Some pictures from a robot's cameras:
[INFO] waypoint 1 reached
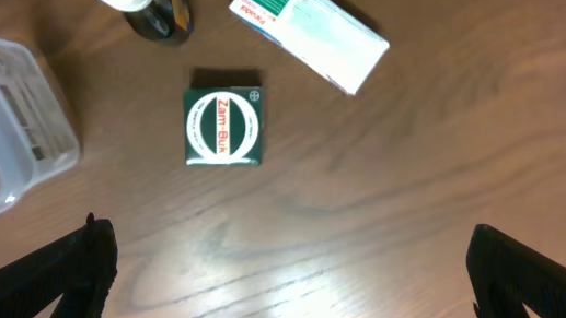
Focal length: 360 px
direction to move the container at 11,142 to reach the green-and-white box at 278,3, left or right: right
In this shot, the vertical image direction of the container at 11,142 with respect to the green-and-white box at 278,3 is down.
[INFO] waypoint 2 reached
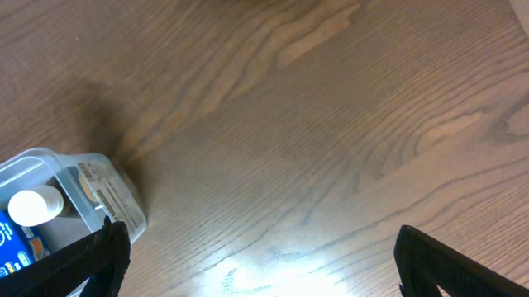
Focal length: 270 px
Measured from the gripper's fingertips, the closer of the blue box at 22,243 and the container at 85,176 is the container.
